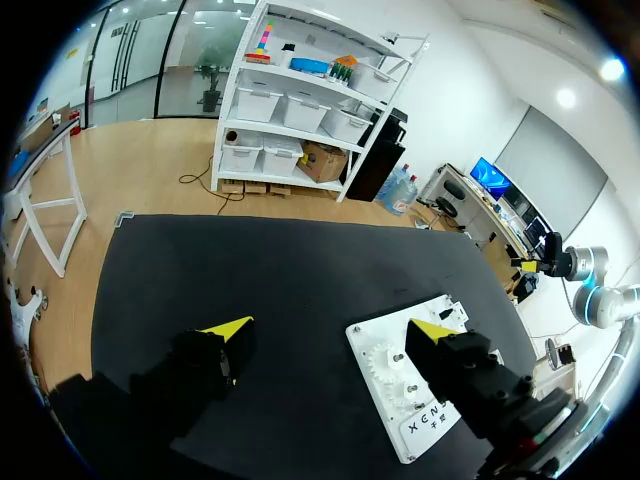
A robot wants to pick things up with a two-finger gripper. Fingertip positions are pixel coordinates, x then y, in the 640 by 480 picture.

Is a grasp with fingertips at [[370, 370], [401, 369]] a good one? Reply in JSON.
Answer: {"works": true}

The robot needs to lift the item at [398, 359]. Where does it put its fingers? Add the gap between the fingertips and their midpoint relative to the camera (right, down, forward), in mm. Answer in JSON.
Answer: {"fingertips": [[381, 400], [406, 371]], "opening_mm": 65, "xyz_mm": [90, 194, 232]}

